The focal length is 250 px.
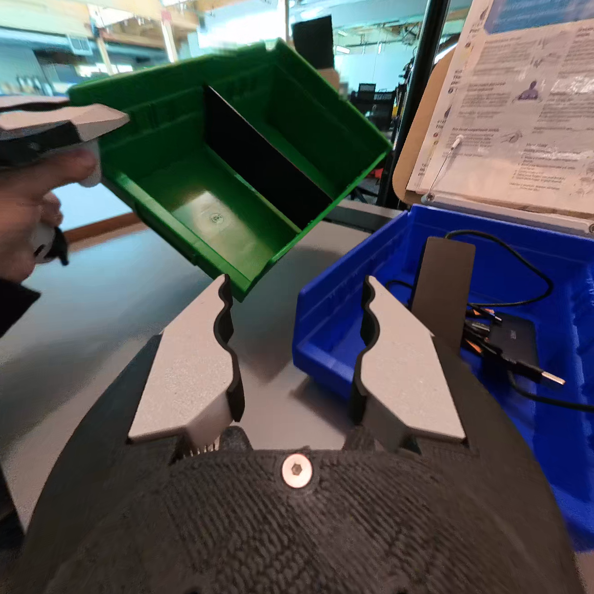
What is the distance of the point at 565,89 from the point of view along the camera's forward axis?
0.315 metres

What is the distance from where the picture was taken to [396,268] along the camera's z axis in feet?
1.271

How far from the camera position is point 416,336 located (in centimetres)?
8.8

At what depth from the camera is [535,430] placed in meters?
0.212

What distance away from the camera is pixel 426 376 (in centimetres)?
7.4

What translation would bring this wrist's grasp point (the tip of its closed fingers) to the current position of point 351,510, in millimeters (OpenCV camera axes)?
(10, 52, -108)

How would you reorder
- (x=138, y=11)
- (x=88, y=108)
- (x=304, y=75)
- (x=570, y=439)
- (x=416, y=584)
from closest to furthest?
(x=416, y=584) < (x=570, y=439) < (x=88, y=108) < (x=304, y=75) < (x=138, y=11)

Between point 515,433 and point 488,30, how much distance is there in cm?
54.8

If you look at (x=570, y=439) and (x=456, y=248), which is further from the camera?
(x=456, y=248)

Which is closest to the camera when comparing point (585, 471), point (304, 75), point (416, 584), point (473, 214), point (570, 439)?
point (416, 584)

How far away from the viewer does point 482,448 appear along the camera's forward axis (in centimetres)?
5.7

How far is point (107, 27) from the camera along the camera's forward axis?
14.902 ft

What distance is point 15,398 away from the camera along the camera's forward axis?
23.8 cm

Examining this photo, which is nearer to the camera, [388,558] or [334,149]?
[388,558]

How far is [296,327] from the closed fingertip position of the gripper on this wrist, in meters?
0.073

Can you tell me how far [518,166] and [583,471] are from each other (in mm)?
367

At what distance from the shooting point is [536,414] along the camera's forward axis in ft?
0.728

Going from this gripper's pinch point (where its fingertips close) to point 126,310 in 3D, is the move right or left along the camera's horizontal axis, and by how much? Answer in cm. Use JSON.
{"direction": "left", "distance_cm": 23.2}

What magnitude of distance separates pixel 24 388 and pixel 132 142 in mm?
270

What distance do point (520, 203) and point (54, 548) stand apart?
1.586 ft

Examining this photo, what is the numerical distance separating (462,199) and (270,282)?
1.010 ft

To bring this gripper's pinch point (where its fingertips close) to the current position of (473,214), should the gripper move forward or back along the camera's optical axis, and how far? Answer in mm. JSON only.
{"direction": "forward", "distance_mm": 213}

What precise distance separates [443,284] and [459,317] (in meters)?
0.034

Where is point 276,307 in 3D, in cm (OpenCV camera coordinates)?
(-2.8, 1.4, 34.5)

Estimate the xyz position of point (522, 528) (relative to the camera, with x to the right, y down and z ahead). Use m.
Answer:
(0.041, 0.042, 0.045)

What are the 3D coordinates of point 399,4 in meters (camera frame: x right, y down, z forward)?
(1.906, -5.454, 4.647)

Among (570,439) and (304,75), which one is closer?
(570,439)
